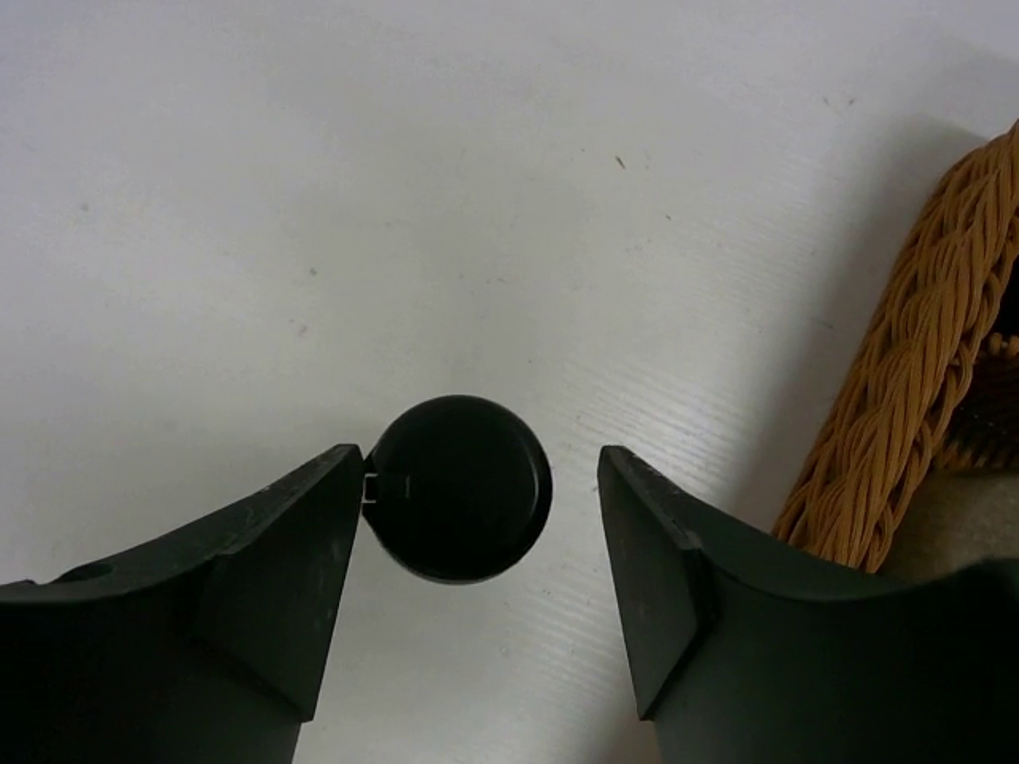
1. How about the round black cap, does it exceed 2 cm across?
yep
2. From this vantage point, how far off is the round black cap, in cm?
13.3 cm
